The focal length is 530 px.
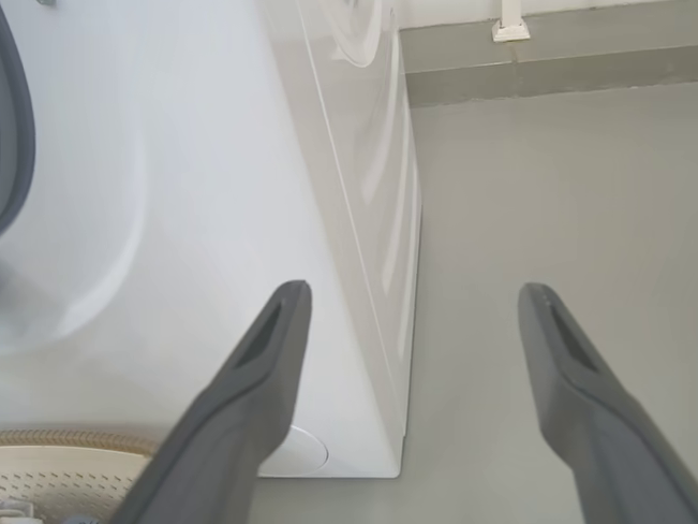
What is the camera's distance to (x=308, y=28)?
0.270 metres

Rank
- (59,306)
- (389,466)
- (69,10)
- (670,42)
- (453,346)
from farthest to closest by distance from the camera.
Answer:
1. (670,42)
2. (453,346)
3. (389,466)
4. (59,306)
5. (69,10)

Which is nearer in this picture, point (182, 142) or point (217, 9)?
point (217, 9)

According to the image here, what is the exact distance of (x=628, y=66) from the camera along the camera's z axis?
0.931 meters

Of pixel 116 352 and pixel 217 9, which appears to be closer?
pixel 217 9

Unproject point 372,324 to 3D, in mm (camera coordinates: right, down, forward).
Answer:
(18, 46, 387)

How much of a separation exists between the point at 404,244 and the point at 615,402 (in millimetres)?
505

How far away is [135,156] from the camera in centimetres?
27.8

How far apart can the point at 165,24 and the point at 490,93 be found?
2.958ft

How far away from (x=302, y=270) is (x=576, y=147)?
70.2cm

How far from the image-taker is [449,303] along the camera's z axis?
64.0cm

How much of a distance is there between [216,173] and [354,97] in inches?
5.52

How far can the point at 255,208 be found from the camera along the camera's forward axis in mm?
279

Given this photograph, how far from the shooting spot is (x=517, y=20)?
1.038 meters

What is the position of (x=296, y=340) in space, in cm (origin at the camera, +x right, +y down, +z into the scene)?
(-0.9, 1.4, 9.7)

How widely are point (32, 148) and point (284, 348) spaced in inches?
10.98

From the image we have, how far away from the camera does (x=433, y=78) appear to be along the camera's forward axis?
1.019 meters

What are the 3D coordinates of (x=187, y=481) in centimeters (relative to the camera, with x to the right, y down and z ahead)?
(-2.0, 2.8, 6.9)

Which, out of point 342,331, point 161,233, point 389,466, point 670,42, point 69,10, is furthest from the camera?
point 670,42

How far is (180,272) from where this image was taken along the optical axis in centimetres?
31.8

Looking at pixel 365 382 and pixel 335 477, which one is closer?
pixel 365 382

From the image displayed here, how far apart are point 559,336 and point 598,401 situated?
0.051 ft

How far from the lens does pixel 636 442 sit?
6.7 centimetres
